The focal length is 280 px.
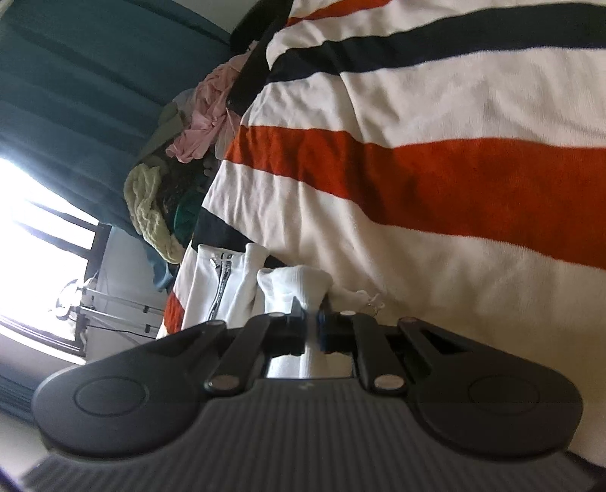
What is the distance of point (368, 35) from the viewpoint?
1.162 ft

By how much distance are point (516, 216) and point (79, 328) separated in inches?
87.40

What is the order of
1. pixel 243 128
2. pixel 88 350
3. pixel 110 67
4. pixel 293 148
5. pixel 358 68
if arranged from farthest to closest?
pixel 88 350, pixel 110 67, pixel 243 128, pixel 293 148, pixel 358 68

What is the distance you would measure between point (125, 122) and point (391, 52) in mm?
1561

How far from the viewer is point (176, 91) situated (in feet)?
4.604

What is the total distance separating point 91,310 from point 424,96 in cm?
175.5

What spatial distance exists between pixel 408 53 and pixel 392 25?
0.095 metres

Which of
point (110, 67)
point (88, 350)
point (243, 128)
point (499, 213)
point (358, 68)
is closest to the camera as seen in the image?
point (499, 213)

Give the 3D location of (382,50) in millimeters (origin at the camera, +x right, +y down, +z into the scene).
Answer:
(102, -257, 319)

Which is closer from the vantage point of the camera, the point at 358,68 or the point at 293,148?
the point at 358,68

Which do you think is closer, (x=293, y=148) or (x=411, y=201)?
(x=411, y=201)

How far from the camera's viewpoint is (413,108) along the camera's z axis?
266 millimetres

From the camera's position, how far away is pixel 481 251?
0.180 metres

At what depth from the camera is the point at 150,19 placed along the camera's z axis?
1.170 metres

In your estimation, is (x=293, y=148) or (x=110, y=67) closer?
(x=293, y=148)

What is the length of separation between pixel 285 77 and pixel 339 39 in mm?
146

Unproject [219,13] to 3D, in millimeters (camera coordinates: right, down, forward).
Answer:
(-565, -1413, 1298)

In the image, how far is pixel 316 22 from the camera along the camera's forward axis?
46.0cm

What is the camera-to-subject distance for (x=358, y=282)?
246mm

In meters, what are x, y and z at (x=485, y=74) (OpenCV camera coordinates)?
(0.170, -0.157, 0.198)

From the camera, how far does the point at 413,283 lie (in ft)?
0.705

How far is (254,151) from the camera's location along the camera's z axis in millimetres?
497

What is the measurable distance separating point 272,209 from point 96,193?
1.415 m
